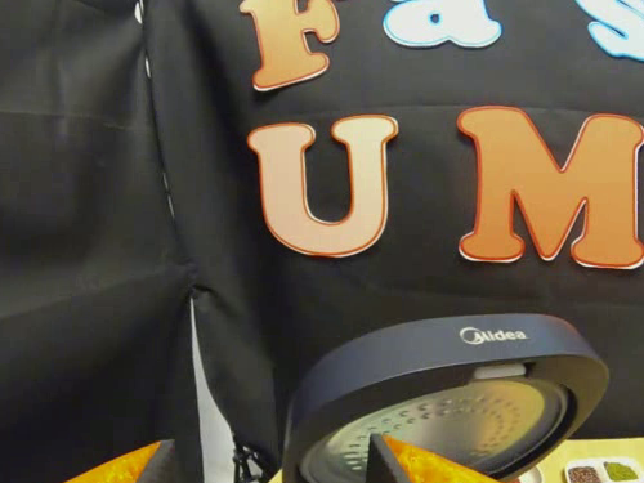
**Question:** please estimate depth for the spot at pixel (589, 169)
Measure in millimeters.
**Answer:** In camera coordinates, the spot at pixel (589, 169) has a depth of 607 millimeters.

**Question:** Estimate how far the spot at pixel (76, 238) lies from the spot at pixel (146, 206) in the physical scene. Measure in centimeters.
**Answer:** Straight-line distance, the spot at pixel (146, 206) to the spot at pixel (76, 238): 25.0 centimeters.

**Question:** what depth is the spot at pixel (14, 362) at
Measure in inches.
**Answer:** The spot at pixel (14, 362) has a depth from the camera of 19.9 inches.

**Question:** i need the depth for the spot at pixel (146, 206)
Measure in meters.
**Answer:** The range from the camera to the spot at pixel (146, 206) is 0.927 meters.

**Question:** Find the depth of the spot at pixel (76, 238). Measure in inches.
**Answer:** The distance from the camera to the spot at pixel (76, 238) is 27.5 inches.

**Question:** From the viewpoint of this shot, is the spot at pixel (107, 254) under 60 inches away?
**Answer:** Yes.

